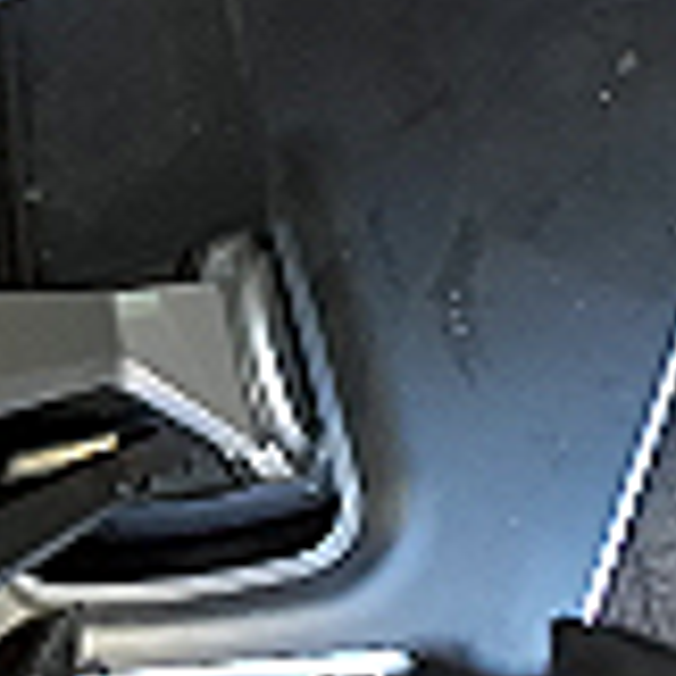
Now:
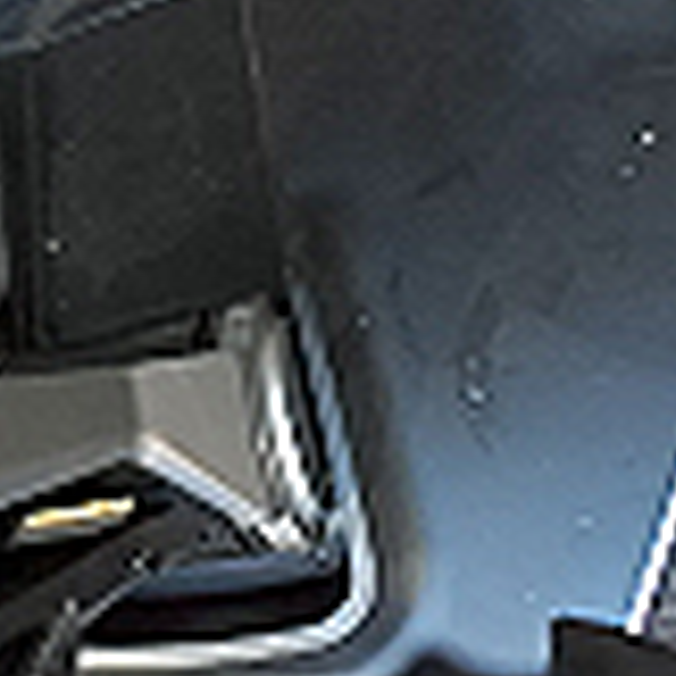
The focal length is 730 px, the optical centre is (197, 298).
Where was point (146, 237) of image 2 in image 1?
[128, 183]
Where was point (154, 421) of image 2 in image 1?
[136, 346]
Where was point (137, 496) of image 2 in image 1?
[121, 431]
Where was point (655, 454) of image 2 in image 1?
[630, 379]
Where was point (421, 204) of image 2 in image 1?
[401, 137]
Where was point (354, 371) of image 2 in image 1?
[337, 304]
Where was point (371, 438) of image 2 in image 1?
[354, 371]
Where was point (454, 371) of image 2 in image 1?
[437, 303]
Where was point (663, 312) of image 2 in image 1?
[641, 237]
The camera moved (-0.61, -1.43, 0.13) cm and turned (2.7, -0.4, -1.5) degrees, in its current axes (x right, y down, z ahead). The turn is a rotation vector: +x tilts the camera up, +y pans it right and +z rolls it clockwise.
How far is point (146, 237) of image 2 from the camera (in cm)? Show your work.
Match in image 1: (128, 183)
Lens distortion: small
Without the rotation = (128, 183) rotated by (-2.7, 0.4, 1.5) degrees = (136, 216)
Parallax in y = 216 − 237 = -21 px
Pixels from centre = 216 − 298 = -82 px
Depth = (focal length × move down − pixels from centre × move ahead) ÷ parallax = (730 × (-1.43) − (-82) × 0.13) ÷ (-21) = (-1043.9 − (-10.66)) ÷ (-21) = -1033.24 ÷ (-21) = 49.2 cm
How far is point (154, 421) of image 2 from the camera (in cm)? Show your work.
Match in image 1: (136, 346)
Lens distortion: small
Without the rotation = (136, 346) rotated by (-2.7, 0.4, 1.5) degrees = (139, 379)
Parallax in y = 379 − 421 = -42 px
Pixels from centre = 379 − 298 = 81 px
Depth = (focal length × move down − pixels from centre × move ahead) ÷ parallax = (730 × (-1.43) − 81 × 0.13) ÷ (-42) = (-1043.9 − 10.53) ÷ (-42) = -1054.43 ÷ (-42) = 25.1 cm
